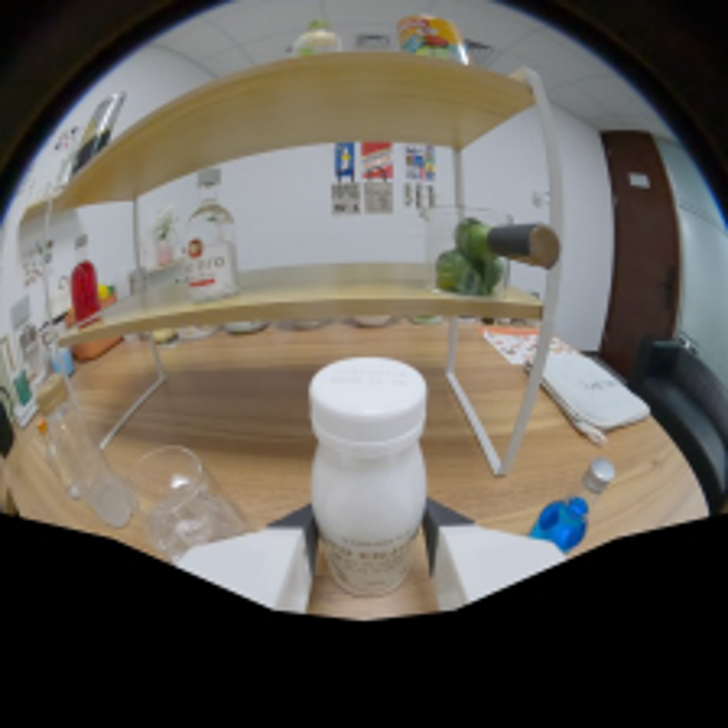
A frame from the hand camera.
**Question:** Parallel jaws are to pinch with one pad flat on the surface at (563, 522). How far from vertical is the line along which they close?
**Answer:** 57°

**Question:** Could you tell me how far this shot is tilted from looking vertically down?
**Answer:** 63°

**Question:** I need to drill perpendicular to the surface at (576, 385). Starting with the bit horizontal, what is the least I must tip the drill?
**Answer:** 89°

